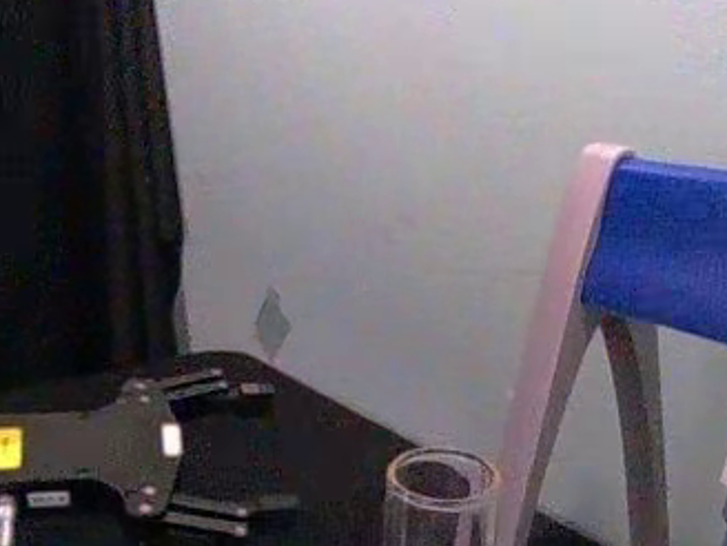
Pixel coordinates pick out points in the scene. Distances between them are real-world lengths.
| range point column 526, row 61 to point column 218, row 189 | 0.461 meters |
| farther one between point column 479, row 132 and point column 87, row 12 | point column 87, row 12 |
| depth diff point column 218, row 189 - point column 158, row 476 | 0.557 meters |
| closest between point column 85, row 334 and point column 526, row 61 | point column 526, row 61 |
